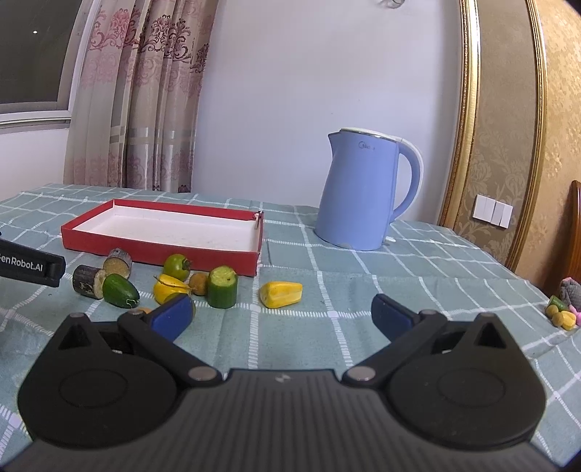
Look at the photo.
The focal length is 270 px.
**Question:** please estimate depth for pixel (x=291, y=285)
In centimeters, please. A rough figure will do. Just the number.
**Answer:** 31

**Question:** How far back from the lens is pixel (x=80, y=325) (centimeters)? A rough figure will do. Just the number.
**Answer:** 7

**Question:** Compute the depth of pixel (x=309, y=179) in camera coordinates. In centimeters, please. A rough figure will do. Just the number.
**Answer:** 128

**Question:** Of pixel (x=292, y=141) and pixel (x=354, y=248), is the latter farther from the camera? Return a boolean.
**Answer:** false

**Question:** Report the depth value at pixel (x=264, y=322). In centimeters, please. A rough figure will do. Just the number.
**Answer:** 27

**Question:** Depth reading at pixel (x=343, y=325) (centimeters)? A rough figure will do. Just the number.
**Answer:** 28

